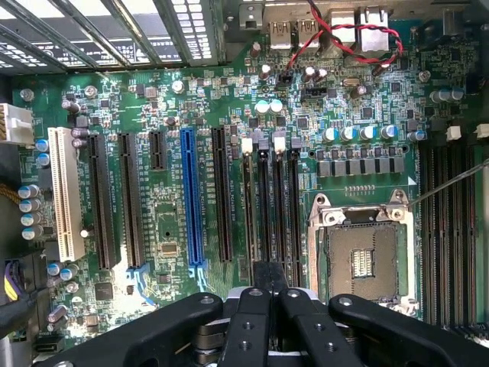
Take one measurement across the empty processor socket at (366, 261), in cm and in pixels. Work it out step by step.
True size ≈ 4.9 cm
Opposite edges: (328, 263), (395, 261)
Size in the image = √((395 - 328)² + (263 - 261)²) = 67 px
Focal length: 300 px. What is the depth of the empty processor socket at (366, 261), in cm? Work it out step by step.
Depth = focal length · true size / size in the image = 300 · 4.9 / 67 = 21.9 cm
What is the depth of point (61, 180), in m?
0.19
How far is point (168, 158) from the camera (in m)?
0.21
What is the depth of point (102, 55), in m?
0.18
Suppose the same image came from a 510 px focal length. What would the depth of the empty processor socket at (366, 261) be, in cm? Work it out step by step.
Depth = focal length · true size / size in the image = 510 · 4.9 / 67 = 37.3 cm
